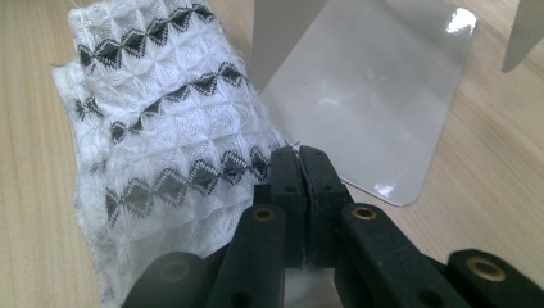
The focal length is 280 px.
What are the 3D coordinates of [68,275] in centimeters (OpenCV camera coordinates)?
(-7.7, 4.6, 10.6)

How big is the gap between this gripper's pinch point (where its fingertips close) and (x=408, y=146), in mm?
57

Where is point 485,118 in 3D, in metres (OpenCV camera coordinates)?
(0.103, -0.017, 0.133)

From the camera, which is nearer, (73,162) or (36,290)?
(36,290)

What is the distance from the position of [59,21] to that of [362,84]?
7.27 inches

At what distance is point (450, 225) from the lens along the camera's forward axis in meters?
0.111

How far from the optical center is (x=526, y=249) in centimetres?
10.6

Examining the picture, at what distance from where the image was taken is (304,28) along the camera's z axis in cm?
15.9

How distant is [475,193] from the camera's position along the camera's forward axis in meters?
0.117

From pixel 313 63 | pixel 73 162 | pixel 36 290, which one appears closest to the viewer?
pixel 36 290

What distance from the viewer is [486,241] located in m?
0.108

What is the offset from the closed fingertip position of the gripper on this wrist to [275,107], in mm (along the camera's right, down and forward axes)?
(-7, -29, 26)

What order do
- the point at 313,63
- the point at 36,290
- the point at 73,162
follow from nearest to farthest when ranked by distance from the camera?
1. the point at 36,290
2. the point at 73,162
3. the point at 313,63

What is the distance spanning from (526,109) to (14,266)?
23.5 centimetres

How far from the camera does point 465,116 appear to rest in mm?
134

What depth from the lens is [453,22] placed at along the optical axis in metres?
0.164

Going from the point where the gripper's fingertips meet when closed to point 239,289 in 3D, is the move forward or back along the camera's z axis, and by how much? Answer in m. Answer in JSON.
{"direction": "back", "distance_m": 0.064}

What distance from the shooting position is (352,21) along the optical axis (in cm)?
16.5

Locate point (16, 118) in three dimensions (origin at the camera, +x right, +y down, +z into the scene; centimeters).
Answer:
(-12.7, -1.7, 13.8)

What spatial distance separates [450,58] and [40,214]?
0.213 meters

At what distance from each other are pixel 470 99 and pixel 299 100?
3.37 inches

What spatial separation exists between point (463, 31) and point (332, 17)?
7.6cm

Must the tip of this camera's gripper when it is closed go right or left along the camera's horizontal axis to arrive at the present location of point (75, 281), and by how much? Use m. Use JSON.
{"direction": "left", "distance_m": 0.083}

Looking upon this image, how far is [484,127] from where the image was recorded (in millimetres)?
131

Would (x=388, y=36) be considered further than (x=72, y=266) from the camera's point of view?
Yes

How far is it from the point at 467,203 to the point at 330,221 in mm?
77

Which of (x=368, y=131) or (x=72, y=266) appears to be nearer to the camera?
(x=72, y=266)
